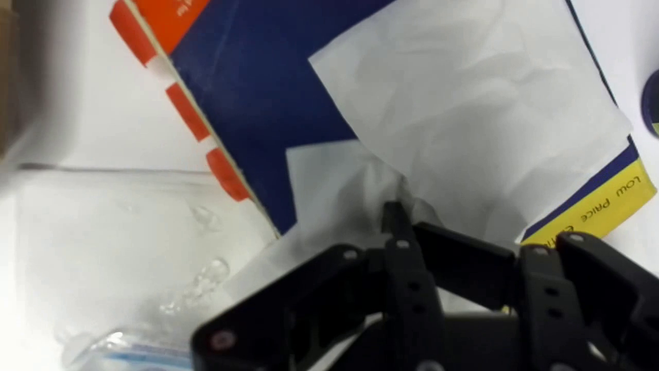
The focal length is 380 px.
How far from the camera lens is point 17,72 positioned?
6.59 inches

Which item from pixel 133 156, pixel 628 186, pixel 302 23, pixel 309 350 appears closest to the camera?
pixel 309 350

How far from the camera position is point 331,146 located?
0.168 metres

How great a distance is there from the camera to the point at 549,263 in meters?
0.115

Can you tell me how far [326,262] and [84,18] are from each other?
0.158 meters

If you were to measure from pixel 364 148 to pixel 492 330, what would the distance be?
0.100 m

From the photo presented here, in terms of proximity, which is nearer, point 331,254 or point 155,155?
point 331,254

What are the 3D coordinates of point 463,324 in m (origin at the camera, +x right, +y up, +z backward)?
(0.032, -0.034, -0.093)

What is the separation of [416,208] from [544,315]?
0.084 m

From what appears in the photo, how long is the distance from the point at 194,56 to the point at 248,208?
0.080 m

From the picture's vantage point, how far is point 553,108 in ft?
0.588

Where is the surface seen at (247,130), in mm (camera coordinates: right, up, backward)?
(-36, 24, -158)

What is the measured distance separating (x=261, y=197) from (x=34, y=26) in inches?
4.95

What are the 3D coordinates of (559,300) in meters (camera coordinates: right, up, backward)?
(0.054, -0.027, -0.090)

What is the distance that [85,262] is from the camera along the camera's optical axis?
18.3cm

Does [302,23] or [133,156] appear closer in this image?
[302,23]

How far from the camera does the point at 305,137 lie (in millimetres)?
164

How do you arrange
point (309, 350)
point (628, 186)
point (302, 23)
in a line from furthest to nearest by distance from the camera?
1. point (628, 186)
2. point (302, 23)
3. point (309, 350)

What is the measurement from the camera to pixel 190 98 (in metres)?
0.154

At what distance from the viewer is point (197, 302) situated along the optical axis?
0.649 ft

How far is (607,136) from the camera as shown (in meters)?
0.185

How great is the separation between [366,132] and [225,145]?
0.062 m

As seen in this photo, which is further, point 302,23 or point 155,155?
point 155,155
